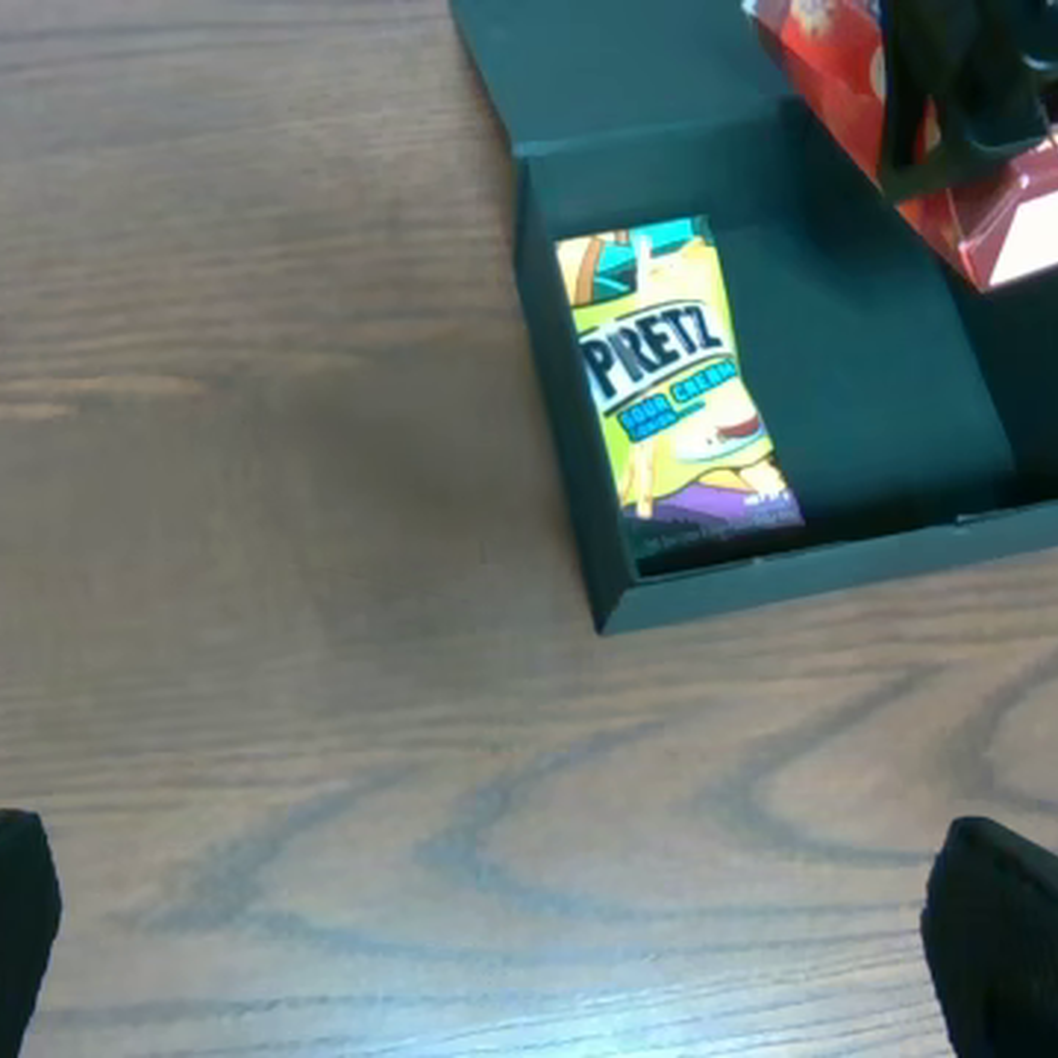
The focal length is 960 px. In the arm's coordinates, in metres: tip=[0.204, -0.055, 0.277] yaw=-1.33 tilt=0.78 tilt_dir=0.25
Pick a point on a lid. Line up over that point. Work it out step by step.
Lid: at (603, 69)
Going straight down, the gripper lands at: (482, 856)
Error right in the picture ≈ 0.048 m
Error up in the picture ≈ 0.321 m
Picture right, in the arm's axes = (cos(yaw), sin(yaw)) = (cos(-1.33), sin(-1.33)) = (0.238, -0.971)
Picture up, in the arm's axes = (-sin(yaw), cos(yaw)) = (0.971, 0.238)
Move = error right × picture right + error up × picture up = 0.048 × (0.238, -0.971) + 0.321 × (0.971, 0.238) = (0.323, 0.030) m
Goal = tip + move = (0.204, -0.055) + (0.323, 0.030) = (0.527, -0.025) m
Distance to move = √(0.323² + 0.030²) = 0.324 m
Lined up to begin with (within 0.02 m)? 0.324 ≥ 0.02, so no
